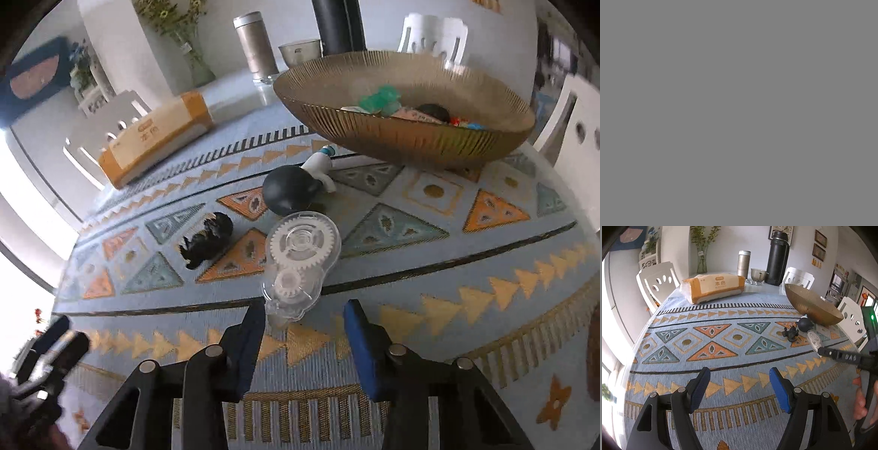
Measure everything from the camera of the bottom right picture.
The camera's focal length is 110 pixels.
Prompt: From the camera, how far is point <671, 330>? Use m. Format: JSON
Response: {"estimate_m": 0.200}

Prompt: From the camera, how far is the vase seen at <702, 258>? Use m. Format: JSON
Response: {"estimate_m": 0.642}

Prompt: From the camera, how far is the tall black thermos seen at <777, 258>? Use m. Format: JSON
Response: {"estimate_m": 0.446}

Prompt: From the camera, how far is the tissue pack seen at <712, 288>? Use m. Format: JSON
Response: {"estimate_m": 0.277}

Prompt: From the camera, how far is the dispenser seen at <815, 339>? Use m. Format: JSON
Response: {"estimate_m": 0.205}

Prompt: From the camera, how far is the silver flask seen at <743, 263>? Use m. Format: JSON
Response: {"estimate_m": 0.486}

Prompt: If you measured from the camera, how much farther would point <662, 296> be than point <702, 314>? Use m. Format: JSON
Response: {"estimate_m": 0.209}

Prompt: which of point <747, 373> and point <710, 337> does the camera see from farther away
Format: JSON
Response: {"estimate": "point <710, 337>"}

